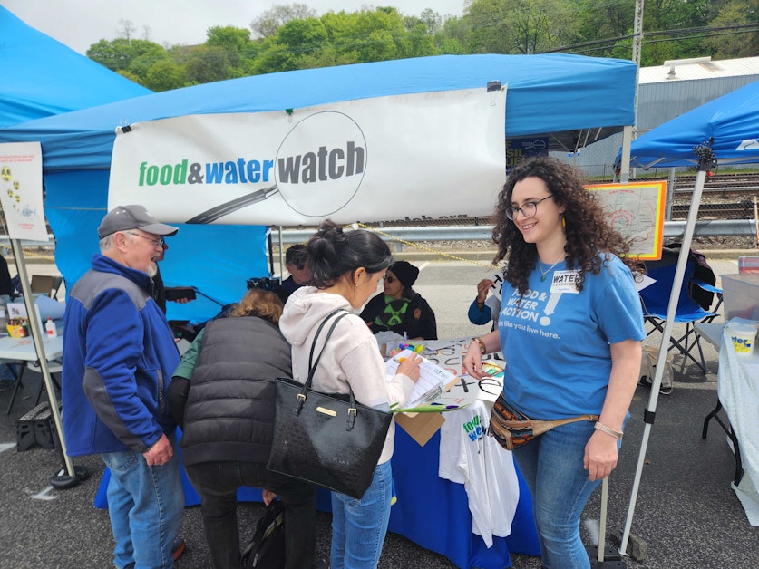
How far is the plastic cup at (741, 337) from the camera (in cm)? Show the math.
Endpoints: (742, 323), (742, 355)
Real size ≈ 17.5 cm
Size in the image = 355 - 323 = 32 px
Focal length ≈ 470 px
Distance = focal length × real size / size in the image = 470 × 17.5 / 32 = 257.0 cm
